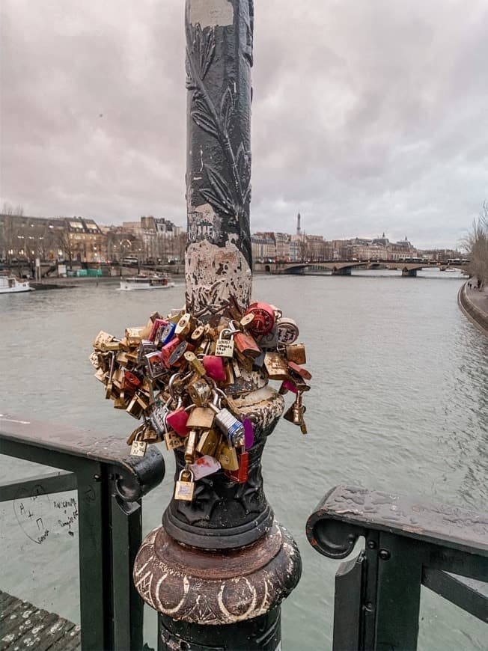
Prompt: Find the distance between the padlock near [227, 421] and the camera. Measure in centimeters. Number only.
Response: 86.6

Prompt: Find the distance between the decorative cast iron base near [216, 578] and the camera. Measure in centimeters. Number only.
Response: 92.0

Prompt: Find the distance between the spot at pixel [391, 526] and the camera. Measure in centimeters. Number only.
Response: 80.5

Prompt: Find the distance between the cluster of love locks and the camera. Measure in centimeters. Number only.
Response: 88.6

Prompt: Find the distance between the spot at pixel [444, 553] and the camera. Measure in centimeters. Number only.
Response: 78.7

